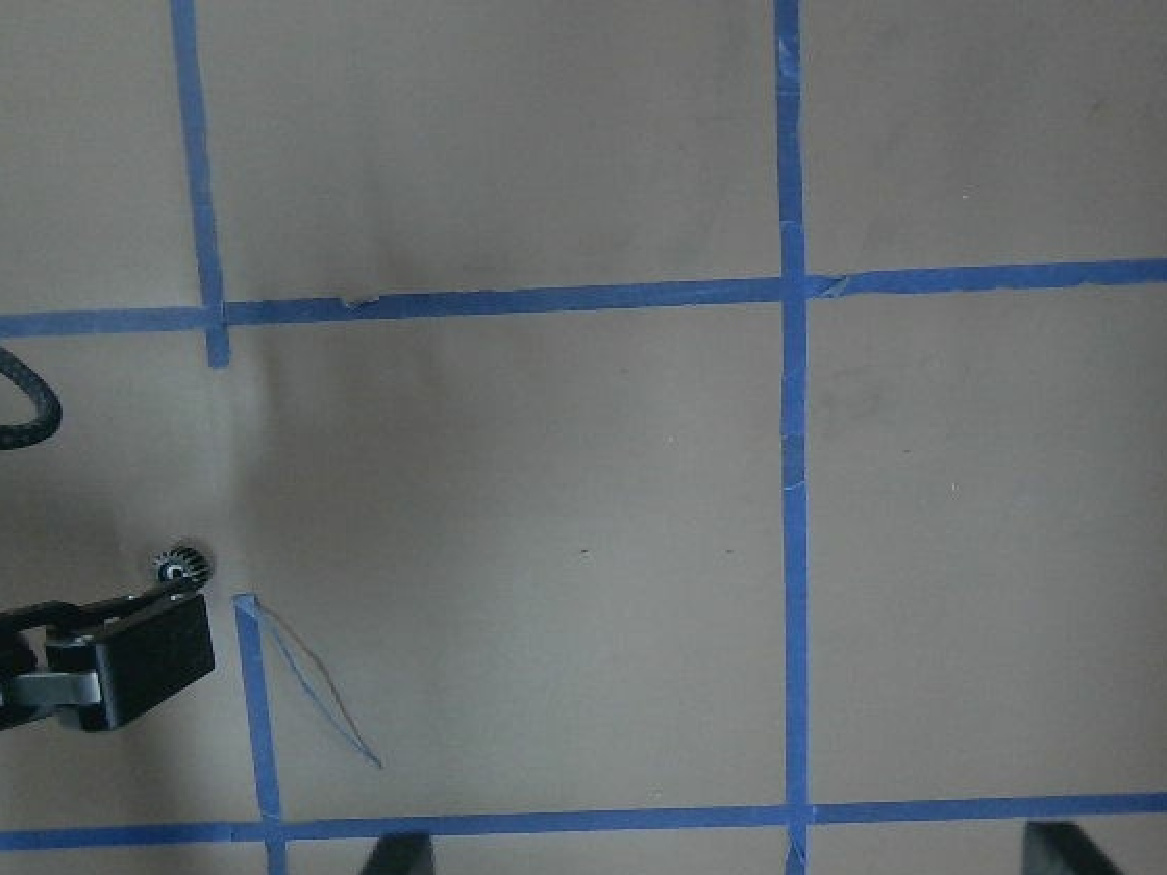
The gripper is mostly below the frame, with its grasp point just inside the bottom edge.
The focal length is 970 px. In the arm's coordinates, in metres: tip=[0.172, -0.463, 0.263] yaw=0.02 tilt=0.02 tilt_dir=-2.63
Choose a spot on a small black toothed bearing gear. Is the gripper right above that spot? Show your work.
Small black toothed bearing gear: pixel (180, 561)
Where the gripper would land: (689, 556)
Offset right in the picture: about -0.225 m
Offset up in the picture: about 0.004 m
Picture right, in the arm's axes = (cos(yaw), sin(yaw)) = (cos(0.02), sin(0.02)) = (1.000, 0.020)
Picture up, in the arm's axes = (-sin(yaw), cos(yaw)) = (-0.020, 1.000)
Move = offset right * picture right + offset up * picture up = -0.225 * (1.000, 0.020) + 0.004 * (-0.020, 1.000) = (-0.225, -0.001) m
New position = tip + move = (0.172, -0.463) + (-0.225, -0.001) = (-0.053, -0.464) m
Length of the move = sqrt((-0.225)^2 + (-0.001)^2) = 0.225 m
Lined up (within 0.02 m)? 0.225 >= 0.02, so no
